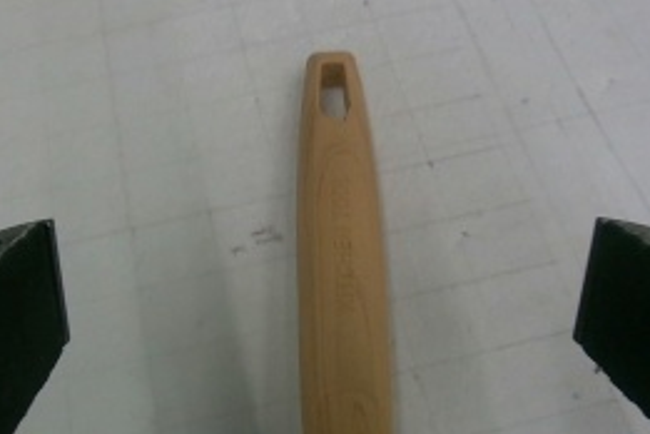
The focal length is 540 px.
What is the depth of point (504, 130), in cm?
17.2
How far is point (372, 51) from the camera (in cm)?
18.6
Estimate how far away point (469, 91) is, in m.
0.178
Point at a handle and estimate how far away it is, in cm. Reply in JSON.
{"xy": [342, 280], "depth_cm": 13.5}
